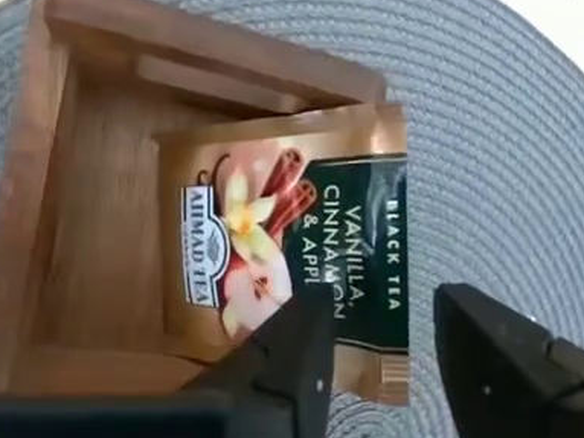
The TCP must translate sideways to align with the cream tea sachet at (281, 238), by 23 millimeters left.
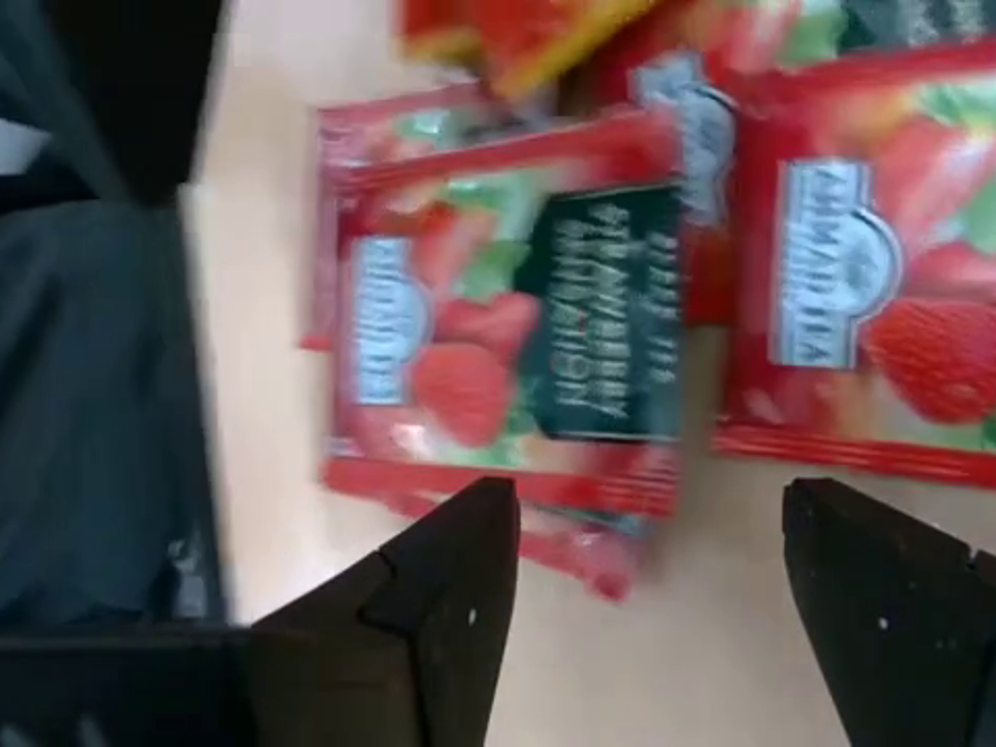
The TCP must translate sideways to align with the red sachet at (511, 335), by 24 millimeters left.
